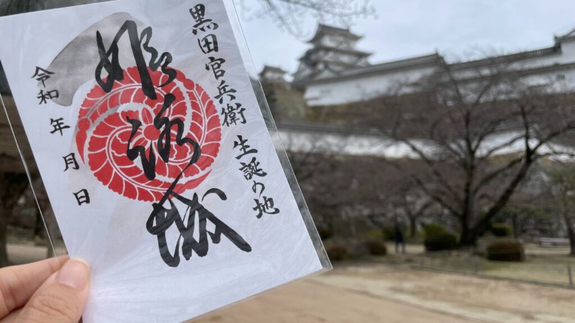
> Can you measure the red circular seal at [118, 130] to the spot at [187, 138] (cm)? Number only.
3.1
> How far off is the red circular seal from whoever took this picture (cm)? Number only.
23.6
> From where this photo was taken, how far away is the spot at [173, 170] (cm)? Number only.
23.7
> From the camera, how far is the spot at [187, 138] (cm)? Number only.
23.9
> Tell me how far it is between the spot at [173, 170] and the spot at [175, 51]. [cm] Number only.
5.4
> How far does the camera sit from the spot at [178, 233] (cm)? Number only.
23.6
